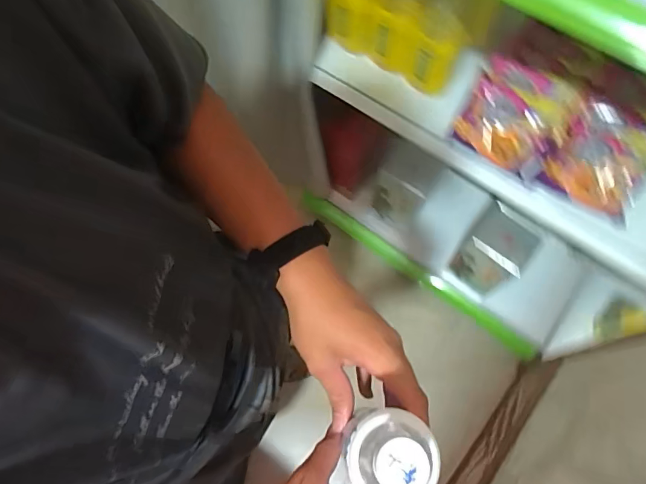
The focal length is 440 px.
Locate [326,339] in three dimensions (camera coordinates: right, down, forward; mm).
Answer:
(3, 81, 366)

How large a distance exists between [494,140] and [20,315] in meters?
0.801

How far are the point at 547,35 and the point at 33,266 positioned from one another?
87.1 cm

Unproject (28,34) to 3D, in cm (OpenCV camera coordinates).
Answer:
(-13.4, -9.5, 20.2)

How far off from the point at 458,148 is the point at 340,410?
2.139 feet

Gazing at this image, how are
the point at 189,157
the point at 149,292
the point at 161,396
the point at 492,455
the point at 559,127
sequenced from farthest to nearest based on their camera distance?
the point at 492,455
the point at 559,127
the point at 189,157
the point at 161,396
the point at 149,292

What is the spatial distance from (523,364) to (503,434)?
0.211 meters

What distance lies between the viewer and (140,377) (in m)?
0.309

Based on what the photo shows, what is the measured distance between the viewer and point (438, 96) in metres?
0.900

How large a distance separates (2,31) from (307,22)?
826 mm

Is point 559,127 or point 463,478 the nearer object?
point 559,127

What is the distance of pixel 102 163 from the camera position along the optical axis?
0.814ft

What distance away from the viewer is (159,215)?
0.298 meters

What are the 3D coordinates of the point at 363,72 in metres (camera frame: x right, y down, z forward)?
(0.088, -0.374, 0.976)

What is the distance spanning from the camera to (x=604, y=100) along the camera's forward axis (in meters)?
0.785

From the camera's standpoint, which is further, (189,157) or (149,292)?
(189,157)

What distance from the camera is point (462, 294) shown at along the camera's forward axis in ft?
4.597

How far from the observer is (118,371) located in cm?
28.8

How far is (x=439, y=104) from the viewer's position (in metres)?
0.895

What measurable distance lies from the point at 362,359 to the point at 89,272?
211 mm

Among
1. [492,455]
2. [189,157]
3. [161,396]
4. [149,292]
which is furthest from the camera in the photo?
[492,455]

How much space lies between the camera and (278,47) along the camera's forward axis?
0.919 meters

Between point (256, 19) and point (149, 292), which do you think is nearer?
point (149, 292)
